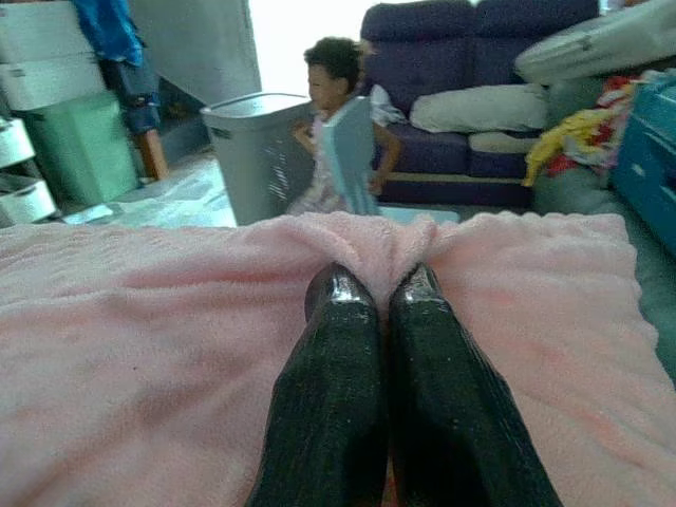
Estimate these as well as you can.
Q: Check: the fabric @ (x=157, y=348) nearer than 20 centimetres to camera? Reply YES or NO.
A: YES
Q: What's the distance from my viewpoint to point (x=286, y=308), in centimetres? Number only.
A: 10.5
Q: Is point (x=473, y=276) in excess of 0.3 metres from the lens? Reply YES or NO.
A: NO
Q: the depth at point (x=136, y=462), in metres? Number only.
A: 0.080
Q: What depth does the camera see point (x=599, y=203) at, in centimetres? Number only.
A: 104.6
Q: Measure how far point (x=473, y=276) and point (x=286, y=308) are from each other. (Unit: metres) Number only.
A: 0.052
